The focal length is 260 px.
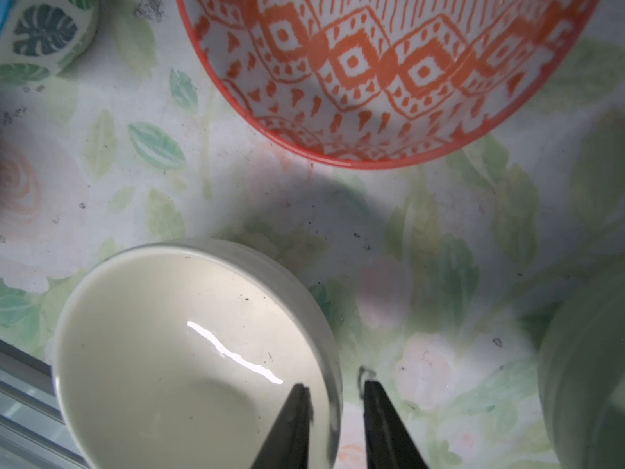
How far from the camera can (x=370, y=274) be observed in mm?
140

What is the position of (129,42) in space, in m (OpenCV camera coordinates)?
(-0.094, -0.092, 0.146)

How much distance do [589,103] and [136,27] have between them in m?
0.219

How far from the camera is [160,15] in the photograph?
0.461 ft

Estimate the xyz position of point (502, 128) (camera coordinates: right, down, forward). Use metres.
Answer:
(0.089, -0.046, 0.118)

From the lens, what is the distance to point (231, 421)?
13.7cm

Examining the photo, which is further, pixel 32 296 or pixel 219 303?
pixel 32 296

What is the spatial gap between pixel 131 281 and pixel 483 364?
0.568 feet

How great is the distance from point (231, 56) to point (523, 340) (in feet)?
0.580

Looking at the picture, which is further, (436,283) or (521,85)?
(436,283)

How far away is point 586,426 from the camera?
72 millimetres

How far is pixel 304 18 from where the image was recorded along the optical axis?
11.4 cm

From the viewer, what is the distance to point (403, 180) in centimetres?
13.0

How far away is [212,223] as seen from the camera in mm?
155

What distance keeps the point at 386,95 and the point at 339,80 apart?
0.071 feet

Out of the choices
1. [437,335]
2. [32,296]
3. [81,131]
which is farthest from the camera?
[32,296]

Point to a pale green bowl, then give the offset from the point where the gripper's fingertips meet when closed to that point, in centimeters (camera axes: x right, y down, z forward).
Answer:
[620, 366], offset (8.2, -1.8, -2.5)

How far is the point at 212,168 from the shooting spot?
149 mm
